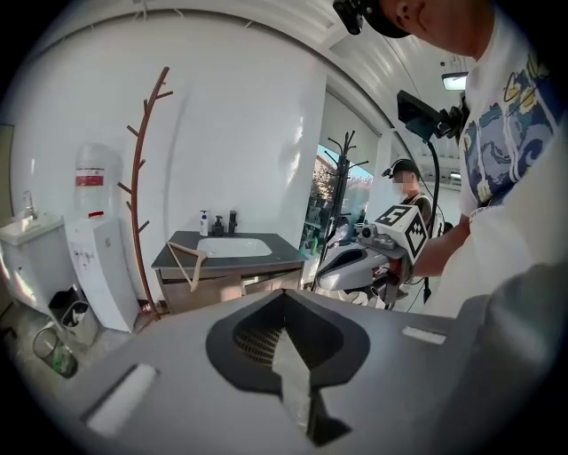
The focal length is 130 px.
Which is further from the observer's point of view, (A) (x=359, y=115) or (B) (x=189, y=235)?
(A) (x=359, y=115)

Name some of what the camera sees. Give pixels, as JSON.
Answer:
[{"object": "bare branched pole", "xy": [135, 188]}]

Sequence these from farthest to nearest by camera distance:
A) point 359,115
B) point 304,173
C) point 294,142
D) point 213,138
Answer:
point 359,115 > point 304,173 > point 294,142 > point 213,138

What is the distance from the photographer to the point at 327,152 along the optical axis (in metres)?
1.421

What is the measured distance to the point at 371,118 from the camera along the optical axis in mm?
1583

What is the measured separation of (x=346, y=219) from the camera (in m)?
1.139

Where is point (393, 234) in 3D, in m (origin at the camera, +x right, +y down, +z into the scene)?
(0.158, 0.012, 0.163)

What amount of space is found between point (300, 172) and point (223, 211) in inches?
28.43

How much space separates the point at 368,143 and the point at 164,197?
8.943 feet

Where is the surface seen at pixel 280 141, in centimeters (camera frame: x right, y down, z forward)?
(-3.0, -67.9, 97.4)

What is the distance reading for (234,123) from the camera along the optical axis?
0.784m

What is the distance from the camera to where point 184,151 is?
0.696 meters

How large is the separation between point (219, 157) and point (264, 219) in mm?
576

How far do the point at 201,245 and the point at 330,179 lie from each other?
1661mm

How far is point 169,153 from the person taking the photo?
0.651 metres

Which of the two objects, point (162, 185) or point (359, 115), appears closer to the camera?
point (162, 185)

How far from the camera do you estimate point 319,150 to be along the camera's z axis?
1449 mm

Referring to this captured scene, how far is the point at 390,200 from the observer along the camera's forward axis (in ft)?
7.763
